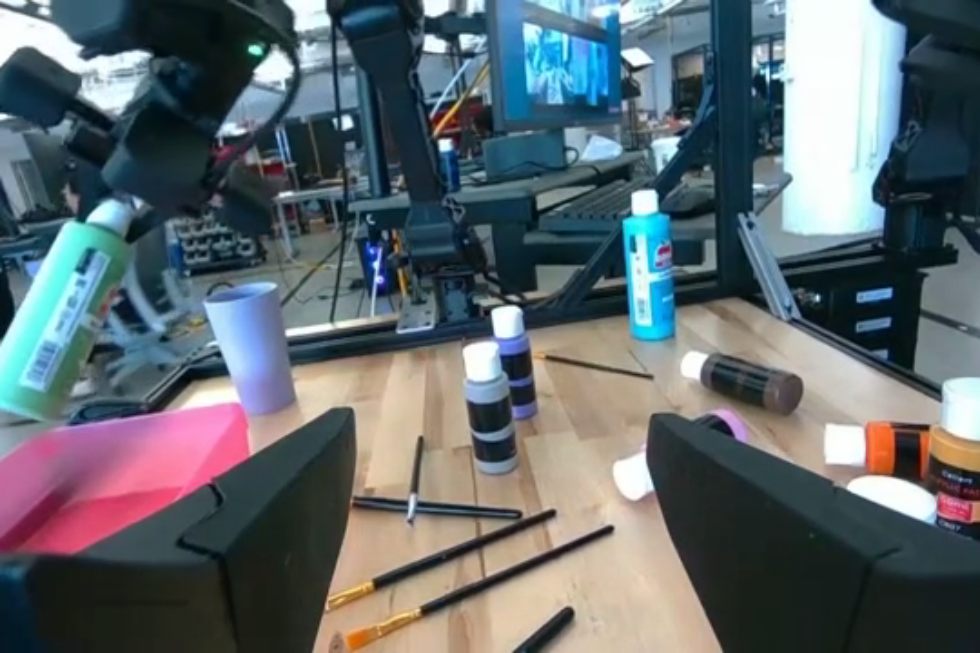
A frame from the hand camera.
Q1. Zoomed in at the top of this image and scrolling down, which of the green bottle at x=42, y=352 or the thin paintbrush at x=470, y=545 comes into view first?
A1. the green bottle

Q2. If the gripper drifted off the green bottle at x=42, y=352 and ended up over the thin paintbrush, which way did it drift, left or right?
A2. right

Q3. If this image were projected onto a thin translucent screen, which side of the thin paintbrush would the green bottle at x=42, y=352 seem to be on, right or left, to someone standing beside the projector?
A3. left

Q4. If this image were displayed mirrored, would the part of the pink tray at x=95, y=474 show up on the right or left half?
A4. right

